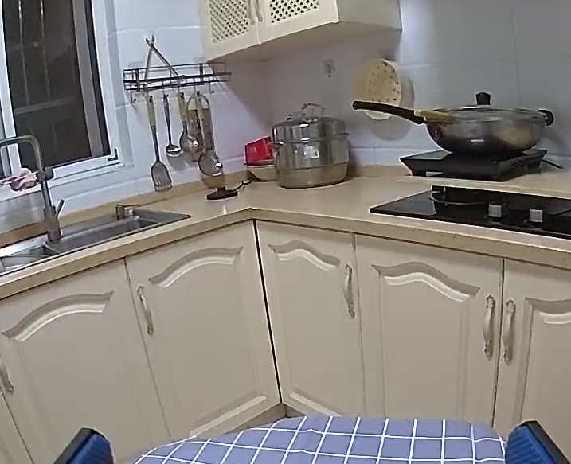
Say the depth of pixel x=255, y=271. Report lengths in meters.
approximately 1.55 meters
Say the depth of pixel x=436, y=347. Report lengths in meters.
approximately 1.09 meters
Say the depth of pixel x=30, y=255. Report lengths in meters.
approximately 1.33 meters
Say the depth of pixel x=68, y=379. Report lengths in meters.
approximately 1.17 meters
